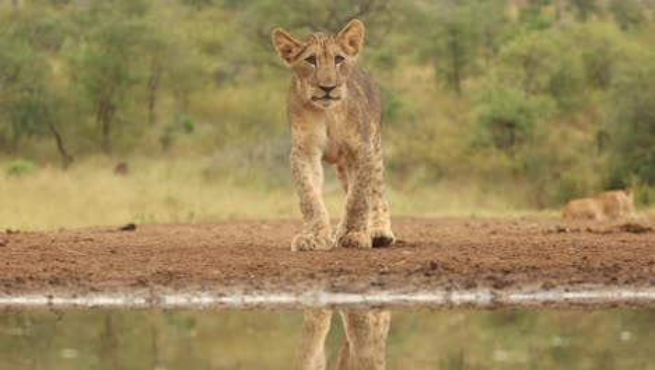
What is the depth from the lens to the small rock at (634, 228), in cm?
1470.3
